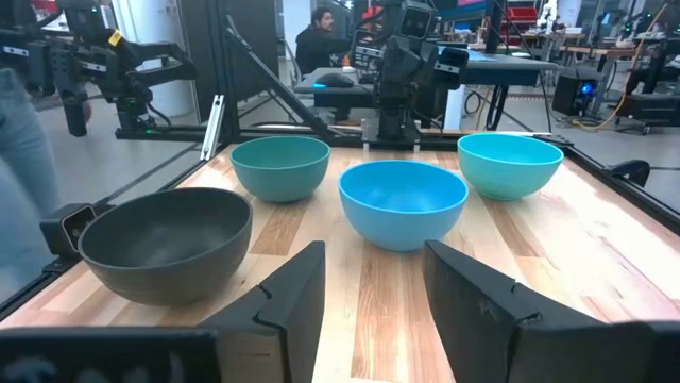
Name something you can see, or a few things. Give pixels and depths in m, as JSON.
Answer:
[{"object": "blue bowl", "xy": [403, 202], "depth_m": 0.478}, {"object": "person", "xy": [319, 32], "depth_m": 3.292}]

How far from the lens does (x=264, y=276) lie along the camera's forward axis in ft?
1.211

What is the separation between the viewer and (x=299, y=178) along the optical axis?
1.539 feet

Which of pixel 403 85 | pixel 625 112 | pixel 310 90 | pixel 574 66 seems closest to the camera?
pixel 403 85

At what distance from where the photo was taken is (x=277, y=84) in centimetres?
71.7

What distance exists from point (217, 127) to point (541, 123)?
177.67 inches

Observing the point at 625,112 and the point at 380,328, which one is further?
the point at 625,112

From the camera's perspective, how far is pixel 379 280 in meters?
0.365

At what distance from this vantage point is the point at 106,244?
1.052 ft

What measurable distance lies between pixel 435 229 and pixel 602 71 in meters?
5.855

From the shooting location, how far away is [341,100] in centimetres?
106.9

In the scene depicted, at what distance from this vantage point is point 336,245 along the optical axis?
0.421 meters

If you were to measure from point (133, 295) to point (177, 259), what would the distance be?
0.092m

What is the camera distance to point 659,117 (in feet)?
13.783

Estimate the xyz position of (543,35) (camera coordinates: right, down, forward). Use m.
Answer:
(3.057, -2.380, 5.151)

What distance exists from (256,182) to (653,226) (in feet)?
1.790

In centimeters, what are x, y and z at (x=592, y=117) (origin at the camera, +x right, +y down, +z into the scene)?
(341.9, -103.0, 463.8)

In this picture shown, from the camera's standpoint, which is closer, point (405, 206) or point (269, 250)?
point (269, 250)
